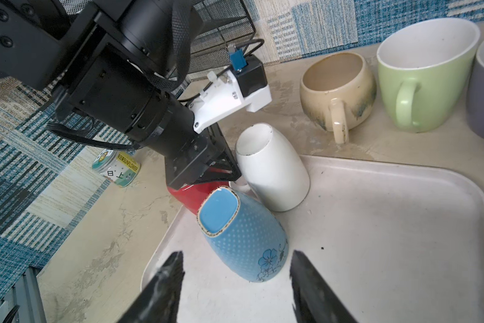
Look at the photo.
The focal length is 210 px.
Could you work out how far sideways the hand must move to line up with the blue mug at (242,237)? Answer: 0.5cm to the right.
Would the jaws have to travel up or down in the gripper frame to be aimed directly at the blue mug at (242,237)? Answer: Down.
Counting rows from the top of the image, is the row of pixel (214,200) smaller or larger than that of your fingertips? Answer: Smaller.
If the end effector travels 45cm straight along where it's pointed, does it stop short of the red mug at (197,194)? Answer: No.
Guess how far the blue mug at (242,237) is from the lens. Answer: 21.7cm.
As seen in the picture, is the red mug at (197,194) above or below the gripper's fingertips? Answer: Above.
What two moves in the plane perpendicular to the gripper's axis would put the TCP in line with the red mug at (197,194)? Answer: 6.1cm to the left / 11.1cm down.
